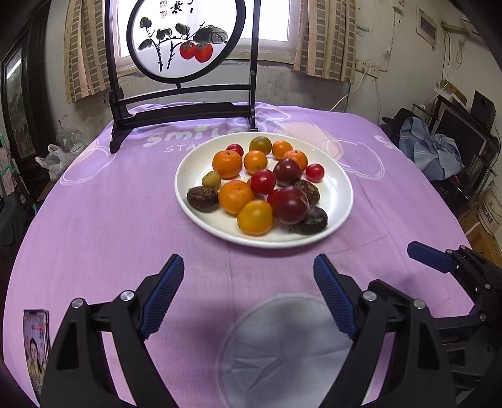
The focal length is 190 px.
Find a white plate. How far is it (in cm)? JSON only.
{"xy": [335, 187], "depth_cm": 27.8}
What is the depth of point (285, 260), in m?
0.209
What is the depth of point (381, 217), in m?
0.255
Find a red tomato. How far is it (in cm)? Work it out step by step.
Pixel: (262, 183)
Endpoints: (250, 179), (275, 184)
Apparent size = √((275 − 250)² + (184 − 179)²) = 25 px
Actual size ≈ 3.1 cm
Distance = focal length × actual size / apparent size = 190 × 3.1 / 25 = 23.6 cm
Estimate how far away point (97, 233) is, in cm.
21.3
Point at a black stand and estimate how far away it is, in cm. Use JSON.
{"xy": [124, 122], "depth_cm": 39.3}
